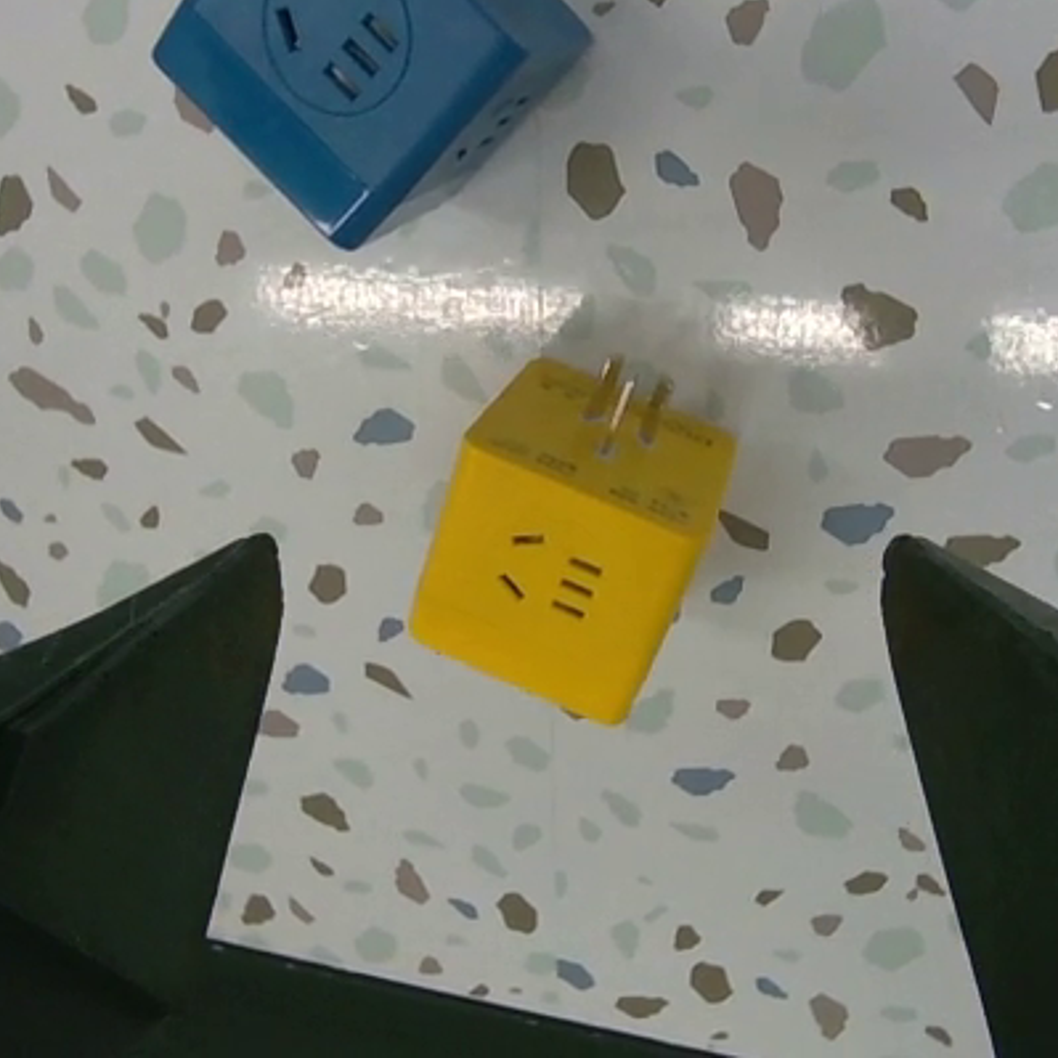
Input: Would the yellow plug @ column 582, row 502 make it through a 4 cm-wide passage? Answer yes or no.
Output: No
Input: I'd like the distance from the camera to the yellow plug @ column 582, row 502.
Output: 0.228 m
